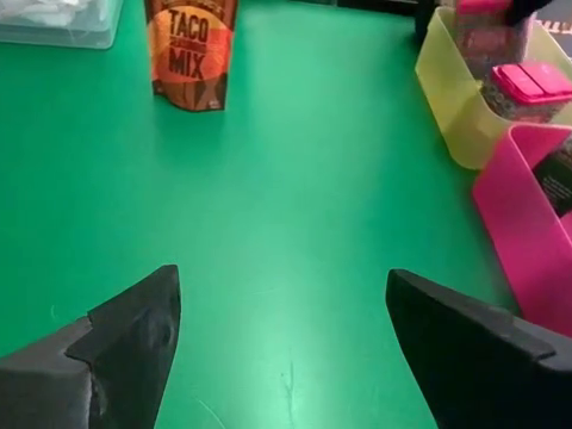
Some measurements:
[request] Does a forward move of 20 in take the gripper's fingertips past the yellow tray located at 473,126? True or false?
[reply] true
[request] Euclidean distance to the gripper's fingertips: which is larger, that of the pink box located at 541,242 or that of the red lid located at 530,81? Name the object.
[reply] the red lid
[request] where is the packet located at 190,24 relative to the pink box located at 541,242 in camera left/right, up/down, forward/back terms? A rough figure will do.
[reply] 10 in to the left / 7 in up / 1 in forward
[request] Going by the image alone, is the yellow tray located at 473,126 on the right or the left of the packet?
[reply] right
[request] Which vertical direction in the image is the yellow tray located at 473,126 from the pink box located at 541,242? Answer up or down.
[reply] up
